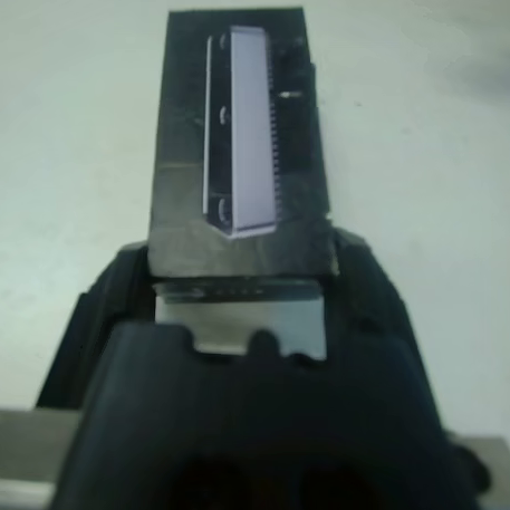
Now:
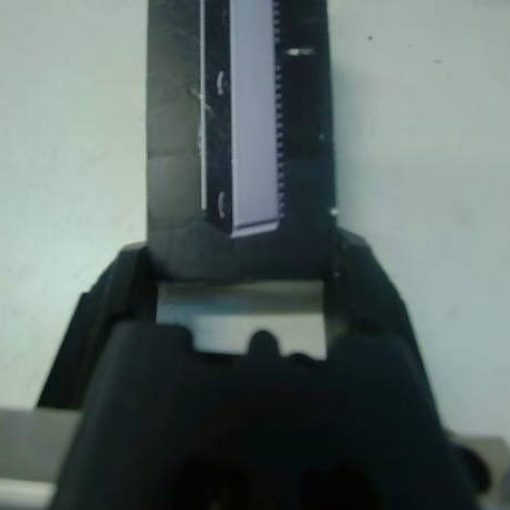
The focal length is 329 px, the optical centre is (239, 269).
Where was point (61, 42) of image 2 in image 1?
[105, 49]
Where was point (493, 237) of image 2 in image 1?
[433, 259]
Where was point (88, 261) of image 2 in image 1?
[106, 225]
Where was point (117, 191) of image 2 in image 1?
[140, 174]
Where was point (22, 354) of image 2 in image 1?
[32, 293]
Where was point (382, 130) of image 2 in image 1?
[358, 169]
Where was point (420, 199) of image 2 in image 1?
[381, 223]
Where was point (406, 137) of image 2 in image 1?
[375, 178]
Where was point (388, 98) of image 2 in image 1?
[364, 148]
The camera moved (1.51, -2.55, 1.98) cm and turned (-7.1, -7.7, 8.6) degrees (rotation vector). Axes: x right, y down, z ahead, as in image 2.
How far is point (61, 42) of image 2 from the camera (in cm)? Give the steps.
In image 1: (105, 49)
Lens distortion: small
With the camera's turn undone = (105, 49) rotated by (7.1, 7.7, -8.6) degrees = (110, 20)
Parallax in x = 110 - 61 = 49 px
Pixels from centre = 110 - 239 = -129 px
Depth = (focal length × move right - pixels from centre × move ahead) / parallax = (329 × 1.51 - (-129) × 1.98) / 49 = (496.79 - (-255.42)) / 49 = 752.21 / 49 = 15.4 cm
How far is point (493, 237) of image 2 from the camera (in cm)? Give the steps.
In image 1: (433, 259)
Lens distortion: small
With the camera's turn undone = (433, 259) rotated by (7.1, 7.7, -8.6) degrees = (495, 179)
Parallax in y = 179 - 237 = -58 px
Pixels from centre = 179 - 269 = -90 px
Depth = (focal length × move down - pixels from centre × move ahead) / parallax = (329 × (-2.55) - (-90) × 1.98) / (-58) = (-838.95 - (-178.2)) / (-58) = -660.75 / (-58) = 11.4 cm
